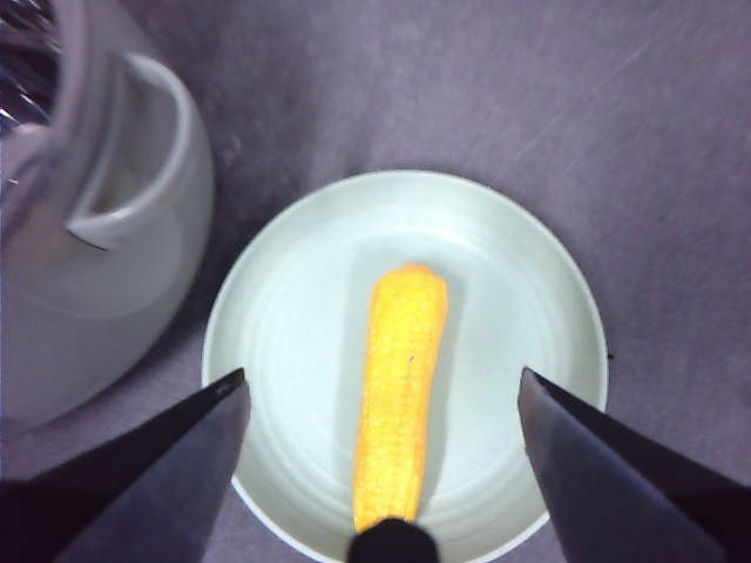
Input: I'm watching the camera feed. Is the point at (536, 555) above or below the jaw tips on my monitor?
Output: In the photo, the point at (536, 555) is below the jaw tips.
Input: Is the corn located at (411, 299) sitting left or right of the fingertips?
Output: The corn located at (411, 299)? right.
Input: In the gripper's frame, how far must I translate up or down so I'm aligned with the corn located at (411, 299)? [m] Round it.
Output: The up/down move of the end effector in its own frame that lines it up with the corn located at (411, 299) is 0.03 metres down.
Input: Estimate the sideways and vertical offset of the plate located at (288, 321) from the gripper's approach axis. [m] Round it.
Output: The gripper should go 0.05 metres to the left and 0.06 metres down.
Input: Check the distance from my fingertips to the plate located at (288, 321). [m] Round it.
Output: Around 0.17 metres to the plate located at (288, 321).
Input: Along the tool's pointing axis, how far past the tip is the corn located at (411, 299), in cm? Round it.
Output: Around 12 centimetres to go.
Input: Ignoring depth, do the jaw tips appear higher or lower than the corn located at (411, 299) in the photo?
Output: In the photo, the jaw tips appear lower than the corn located at (411, 299).
